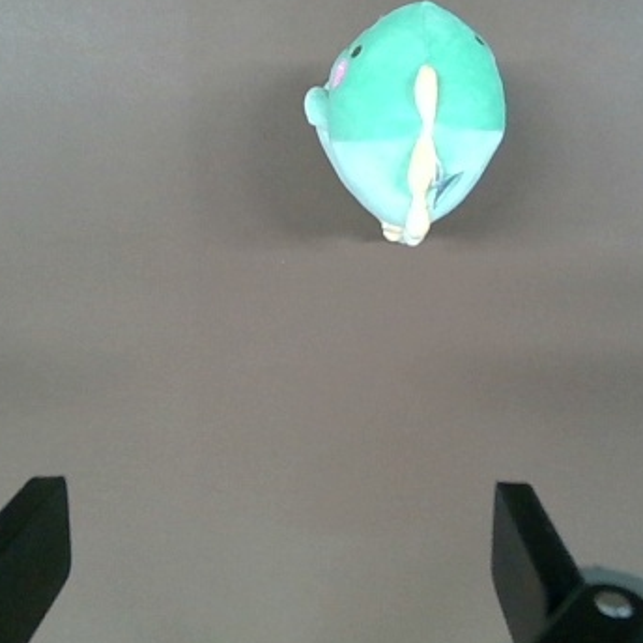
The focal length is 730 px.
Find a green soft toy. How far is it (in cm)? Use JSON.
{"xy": [408, 113], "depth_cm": 38.4}
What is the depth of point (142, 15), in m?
0.55
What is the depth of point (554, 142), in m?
0.56
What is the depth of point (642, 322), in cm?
58.6
